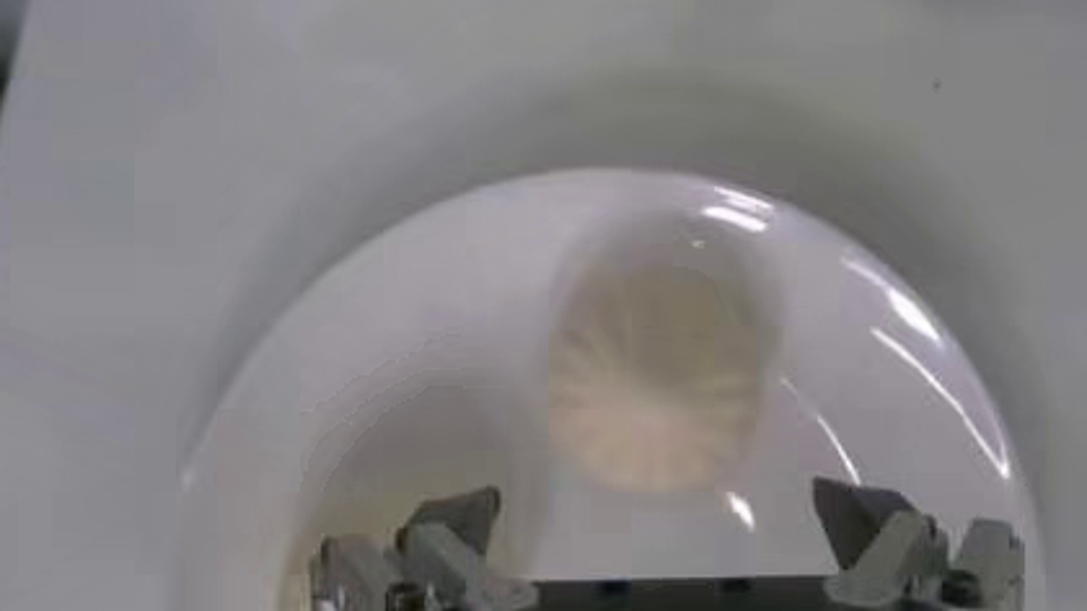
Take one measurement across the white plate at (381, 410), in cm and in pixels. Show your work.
Actual size: about 28.8 cm
Opposite edges: (178, 535), (965, 355)
Size in the image = sqrt((965 - 178)^2 + (535 - 355)^2) = 807 px
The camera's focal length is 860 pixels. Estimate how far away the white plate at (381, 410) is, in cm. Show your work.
Distance from the camera = focal length * actual size / size in the image = 860 * 28.8 / 807 = 30.7 cm
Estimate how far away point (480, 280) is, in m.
0.311
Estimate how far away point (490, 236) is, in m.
0.308
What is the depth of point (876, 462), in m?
0.330
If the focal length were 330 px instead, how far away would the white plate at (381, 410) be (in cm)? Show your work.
Distance from the camera = focal length * actual size / size in the image = 330 * 28.8 / 807 = 11.8 cm
